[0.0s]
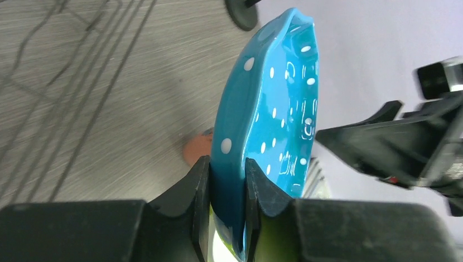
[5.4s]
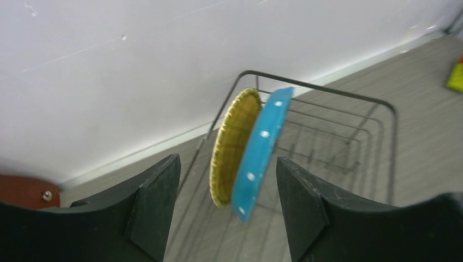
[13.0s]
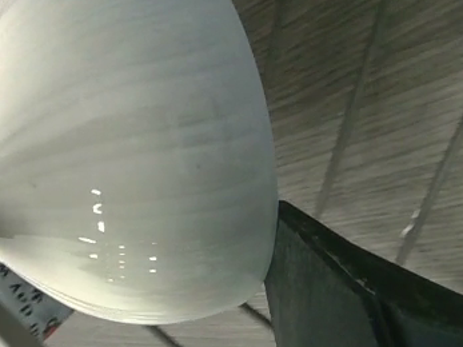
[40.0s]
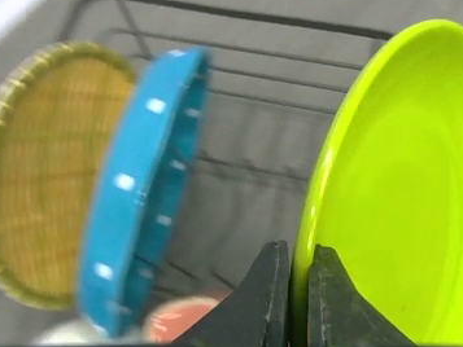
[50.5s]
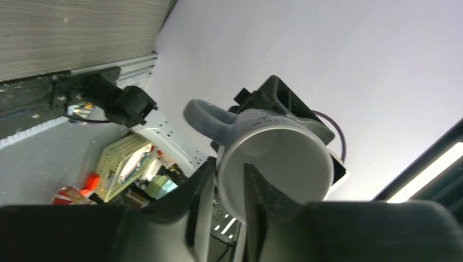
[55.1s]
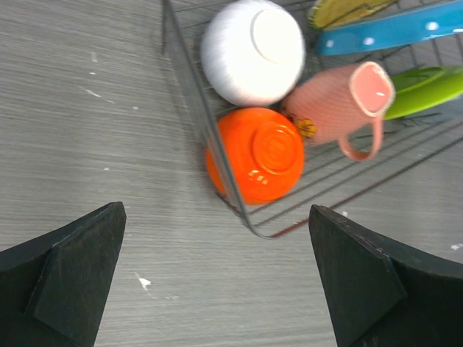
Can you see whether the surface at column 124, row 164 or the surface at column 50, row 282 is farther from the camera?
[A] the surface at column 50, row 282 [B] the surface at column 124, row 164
B
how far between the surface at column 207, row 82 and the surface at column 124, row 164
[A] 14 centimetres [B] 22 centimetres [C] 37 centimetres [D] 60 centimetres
A
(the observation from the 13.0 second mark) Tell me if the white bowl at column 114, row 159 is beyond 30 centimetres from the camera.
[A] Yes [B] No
B
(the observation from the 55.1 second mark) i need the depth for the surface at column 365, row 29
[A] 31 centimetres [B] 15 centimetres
A
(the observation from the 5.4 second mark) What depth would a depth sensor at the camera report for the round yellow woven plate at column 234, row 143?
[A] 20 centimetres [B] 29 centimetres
B
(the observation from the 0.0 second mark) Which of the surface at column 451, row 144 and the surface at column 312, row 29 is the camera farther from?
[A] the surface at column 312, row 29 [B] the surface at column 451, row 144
B
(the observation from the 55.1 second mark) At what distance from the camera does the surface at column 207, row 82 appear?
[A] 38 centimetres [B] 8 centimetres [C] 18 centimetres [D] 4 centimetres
A
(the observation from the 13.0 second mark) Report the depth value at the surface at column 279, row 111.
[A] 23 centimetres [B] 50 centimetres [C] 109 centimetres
A
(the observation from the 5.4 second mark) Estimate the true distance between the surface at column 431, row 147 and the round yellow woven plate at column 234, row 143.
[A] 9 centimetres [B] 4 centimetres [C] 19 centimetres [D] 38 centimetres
D
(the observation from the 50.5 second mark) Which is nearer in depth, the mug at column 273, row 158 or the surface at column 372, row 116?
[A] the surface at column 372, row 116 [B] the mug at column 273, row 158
B
